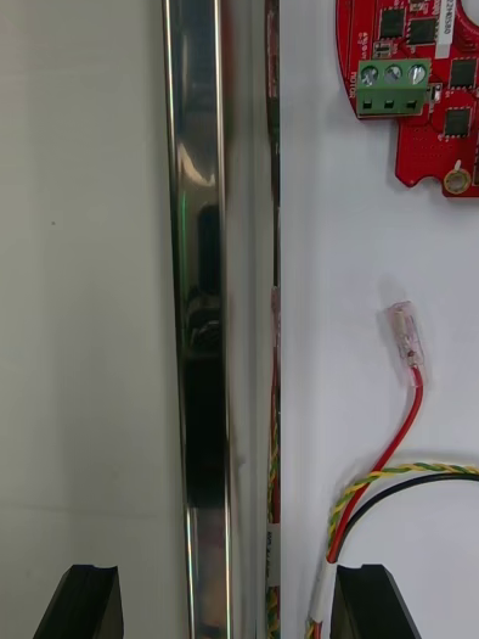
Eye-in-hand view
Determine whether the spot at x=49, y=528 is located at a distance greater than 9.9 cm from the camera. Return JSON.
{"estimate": true}
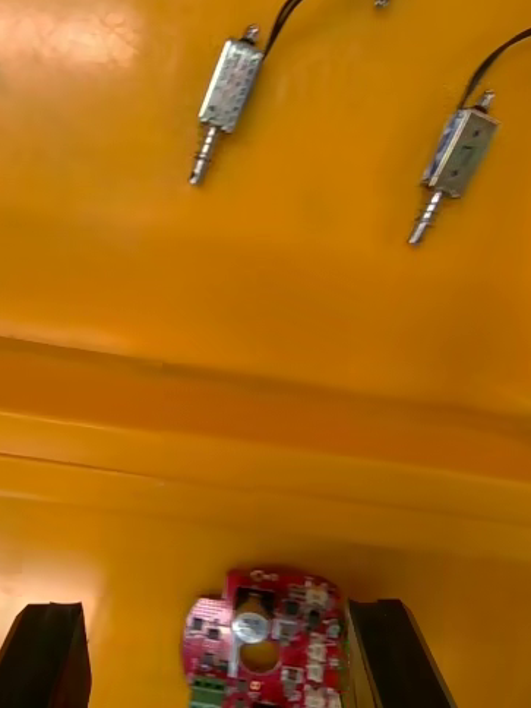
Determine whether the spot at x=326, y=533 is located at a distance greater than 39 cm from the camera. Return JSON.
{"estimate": false}
